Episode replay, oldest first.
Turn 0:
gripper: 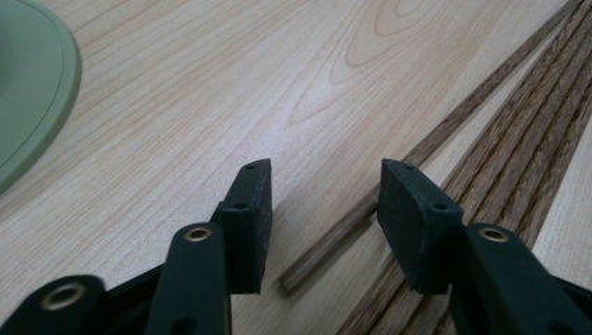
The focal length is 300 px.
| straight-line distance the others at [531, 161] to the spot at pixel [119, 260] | 163 millimetres |
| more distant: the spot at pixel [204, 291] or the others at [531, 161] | the others at [531, 161] |
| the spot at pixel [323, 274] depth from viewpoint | 102 millimetres |
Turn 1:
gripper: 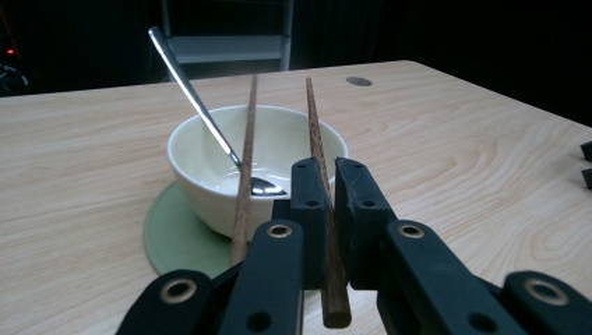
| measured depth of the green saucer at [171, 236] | 215 millimetres |
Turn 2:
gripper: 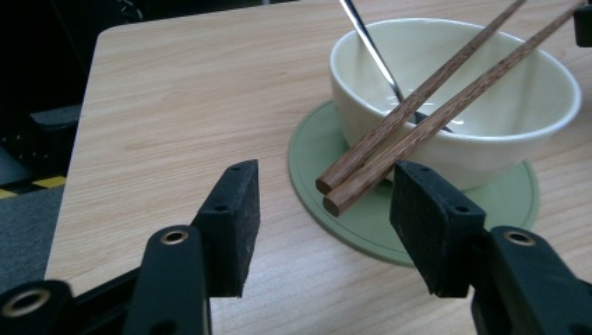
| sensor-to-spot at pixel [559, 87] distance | 151 millimetres |
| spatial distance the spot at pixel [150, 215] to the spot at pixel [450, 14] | 410 millimetres |
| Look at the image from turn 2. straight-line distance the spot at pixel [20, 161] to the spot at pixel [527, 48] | 1384 millimetres |
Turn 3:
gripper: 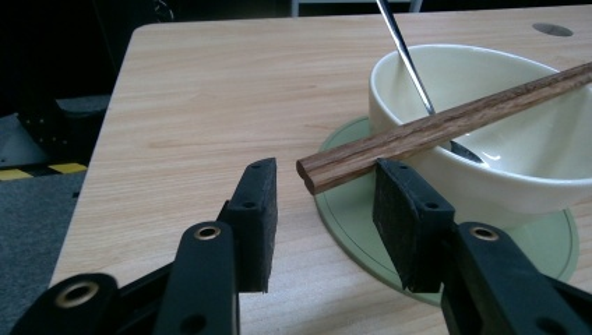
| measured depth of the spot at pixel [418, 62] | 193 millimetres |
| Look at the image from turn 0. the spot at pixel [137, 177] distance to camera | 118 millimetres |
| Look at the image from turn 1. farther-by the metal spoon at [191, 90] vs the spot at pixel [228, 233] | 37 millimetres |
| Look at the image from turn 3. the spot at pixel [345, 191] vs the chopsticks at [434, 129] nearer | the chopsticks at [434, 129] |
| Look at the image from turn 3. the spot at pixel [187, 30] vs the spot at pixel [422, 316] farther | the spot at pixel [187, 30] |
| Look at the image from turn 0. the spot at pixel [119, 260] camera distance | 103 millimetres |
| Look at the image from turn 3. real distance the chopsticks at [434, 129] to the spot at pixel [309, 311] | 98 millimetres |
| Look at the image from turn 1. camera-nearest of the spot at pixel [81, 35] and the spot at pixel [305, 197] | the spot at pixel [305, 197] |
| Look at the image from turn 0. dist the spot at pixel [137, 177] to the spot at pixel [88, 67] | 70 millimetres |
